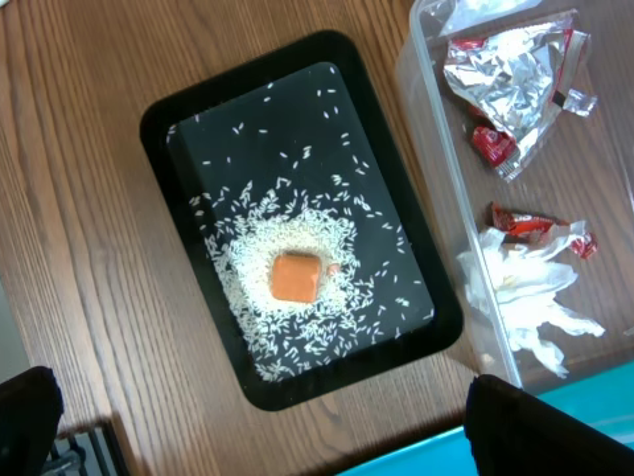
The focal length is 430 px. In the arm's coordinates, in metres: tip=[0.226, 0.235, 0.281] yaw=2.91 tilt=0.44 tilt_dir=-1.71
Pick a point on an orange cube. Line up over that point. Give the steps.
Orange cube: at (296, 271)
Where the gripper would land: (276, 274)
Gap right in the picture ≈ 0.016 m
Gap up in the picture ≈ 0.003 m
Picture right, in the arm's axes = (cos(yaw), sin(yaw)) = (cos(2.91), sin(2.91)) = (-0.973, 0.230)
Picture up, in the arm's axes = (-sin(yaw), cos(yaw)) = (-0.230, -0.973)
Move = gap right · picture right + gap up · picture up = 0.016 · (-0.973, 0.230) + 0.003 · (-0.230, -0.973) = (-0.016, 0.001) m
Goal = tip + move = (0.226, 0.235) + (-0.016, 0.001) = (0.210, 0.236) m
Distance to move = √((-0.016)² + 0.001²) = 0.016 m
Lined up already (within 0.02 m)? 0.016 < 0.02, so yes
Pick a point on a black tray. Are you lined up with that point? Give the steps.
Black tray: at (185, 173)
Where the gripper would land: (276, 274)
Gap right in the picture ≈ -0.083 m
Gap up in the picture ≈ 0.086 m
Picture right, in the arm's axes = (cos(yaw), sin(yaw)) = (cos(2.91), sin(2.91)) = (-0.973, 0.230)
Picture up, in the arm's axes = (-sin(yaw), cos(yaw)) = (-0.230, -0.973)
Move = gap right · picture right + gap up · picture up = -0.083 · (-0.973, 0.230) + 0.086 · (-0.230, -0.973) = (0.061, -0.103) m
Goal = tip + move = (0.226, 0.235) + (0.061, -0.103) = (0.287, 0.132) m
Distance to move = √(0.061² + (-0.103)²) = 0.120 m
Lined up (within 0.02 m)? 0.120 ≥ 0.02, so no
